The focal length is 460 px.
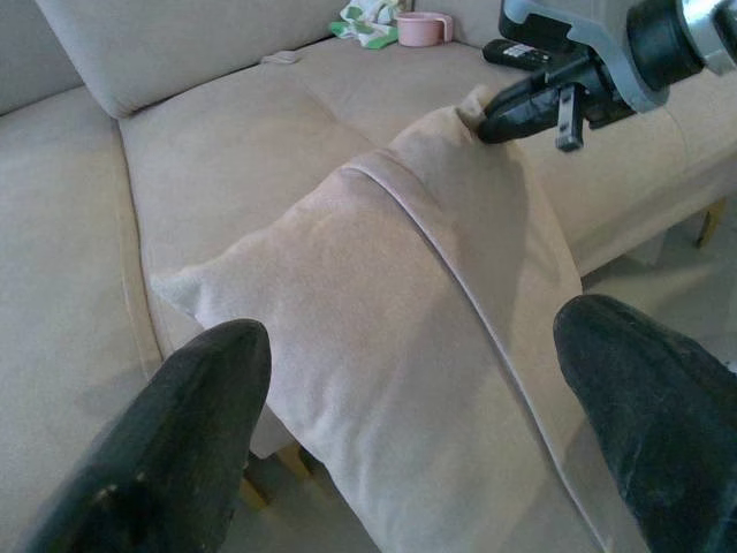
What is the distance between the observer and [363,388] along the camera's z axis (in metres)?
0.260

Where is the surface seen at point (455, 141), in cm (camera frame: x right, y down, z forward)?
(5.6, -8.7, 29.0)

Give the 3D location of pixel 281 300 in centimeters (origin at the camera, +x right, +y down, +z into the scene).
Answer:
(-4.6, 1.1, 25.3)

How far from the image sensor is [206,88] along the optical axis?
0.796m

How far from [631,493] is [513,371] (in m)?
0.214

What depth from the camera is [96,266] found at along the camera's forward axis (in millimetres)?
473

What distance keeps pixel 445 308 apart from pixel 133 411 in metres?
0.218

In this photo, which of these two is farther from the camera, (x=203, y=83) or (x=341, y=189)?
(x=203, y=83)

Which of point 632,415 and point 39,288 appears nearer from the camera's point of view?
point 632,415

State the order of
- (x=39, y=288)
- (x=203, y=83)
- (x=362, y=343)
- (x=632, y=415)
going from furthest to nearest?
(x=203, y=83), (x=39, y=288), (x=362, y=343), (x=632, y=415)

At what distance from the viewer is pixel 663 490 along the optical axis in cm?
7.0

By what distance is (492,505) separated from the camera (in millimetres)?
279

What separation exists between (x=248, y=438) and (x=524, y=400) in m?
0.235

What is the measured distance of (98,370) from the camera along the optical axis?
1.198 feet

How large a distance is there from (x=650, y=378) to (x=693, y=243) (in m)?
1.002

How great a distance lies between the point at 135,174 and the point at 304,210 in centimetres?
47.9

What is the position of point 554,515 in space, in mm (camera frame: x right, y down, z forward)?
(117, 146, 285)

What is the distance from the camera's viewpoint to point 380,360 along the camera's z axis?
0.260m

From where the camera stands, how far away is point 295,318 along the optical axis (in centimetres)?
25.3

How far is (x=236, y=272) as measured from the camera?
25.5 cm

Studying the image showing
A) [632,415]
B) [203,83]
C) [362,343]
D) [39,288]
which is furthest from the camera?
[203,83]

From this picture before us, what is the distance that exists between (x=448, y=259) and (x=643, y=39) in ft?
0.479

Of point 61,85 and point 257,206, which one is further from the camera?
point 61,85
